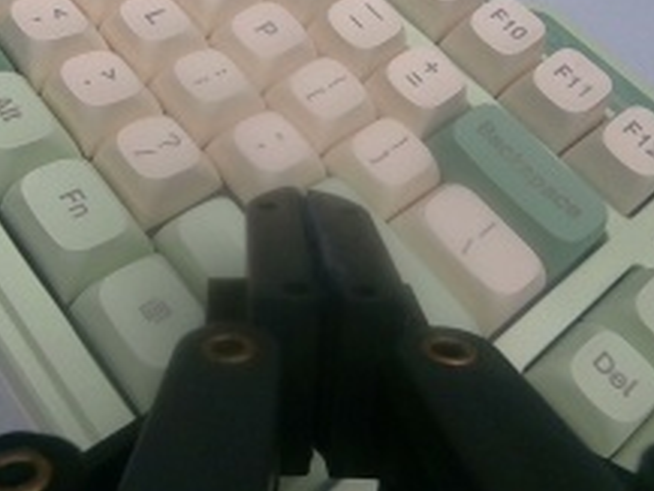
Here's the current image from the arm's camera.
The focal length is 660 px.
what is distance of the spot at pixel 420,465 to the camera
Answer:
The spot at pixel 420,465 sits about 6.6 centimeters away.
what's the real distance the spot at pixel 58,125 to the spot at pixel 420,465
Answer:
Close to 8.7 centimeters.
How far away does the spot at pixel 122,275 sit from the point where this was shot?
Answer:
The camera is 10.0 centimeters from the spot at pixel 122,275.
